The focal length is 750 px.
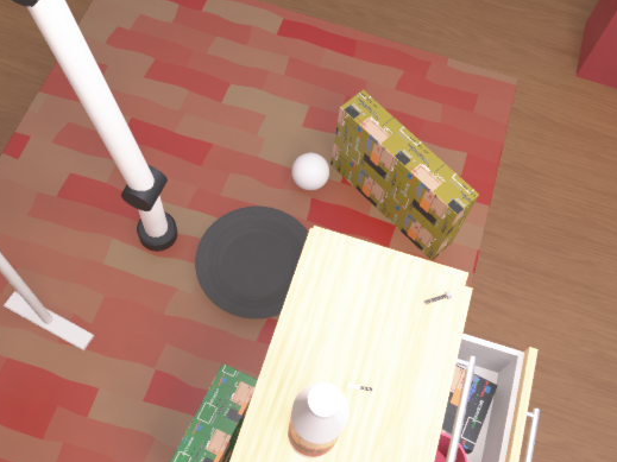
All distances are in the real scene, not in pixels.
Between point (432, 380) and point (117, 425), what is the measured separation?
0.606 meters

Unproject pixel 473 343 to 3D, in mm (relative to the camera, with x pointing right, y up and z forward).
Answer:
(241, -164, 1079)

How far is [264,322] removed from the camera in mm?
1330

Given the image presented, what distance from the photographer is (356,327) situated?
0.893 meters

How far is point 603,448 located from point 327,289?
142.1cm

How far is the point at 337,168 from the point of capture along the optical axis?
1457 mm

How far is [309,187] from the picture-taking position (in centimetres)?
140.2

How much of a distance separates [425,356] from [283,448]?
0.640 feet

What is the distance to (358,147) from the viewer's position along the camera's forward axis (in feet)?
4.368

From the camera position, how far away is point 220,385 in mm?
1065

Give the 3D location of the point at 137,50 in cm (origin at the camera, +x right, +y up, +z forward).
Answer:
(-35.3, 37.3, 155.6)

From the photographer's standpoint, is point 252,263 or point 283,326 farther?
point 252,263

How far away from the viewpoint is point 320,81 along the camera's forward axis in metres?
1.552

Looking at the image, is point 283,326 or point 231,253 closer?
point 283,326

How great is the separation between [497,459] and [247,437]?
1.255ft

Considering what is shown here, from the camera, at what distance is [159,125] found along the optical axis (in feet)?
4.871
